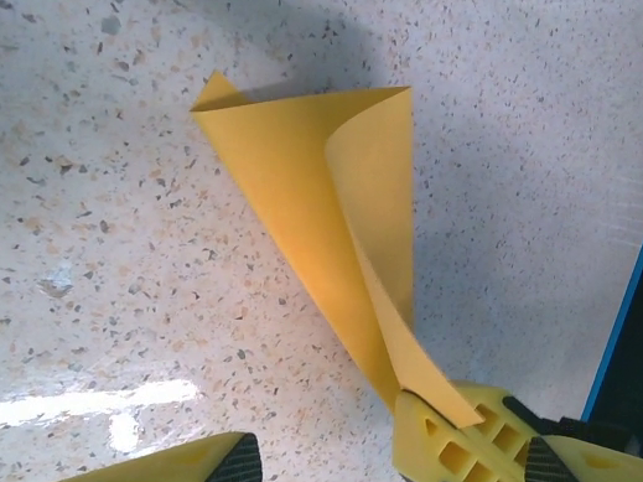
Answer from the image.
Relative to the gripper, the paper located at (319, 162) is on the left.
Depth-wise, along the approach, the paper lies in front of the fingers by 11 cm.
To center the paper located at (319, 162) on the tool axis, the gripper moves 3 cm left and 3 cm up.
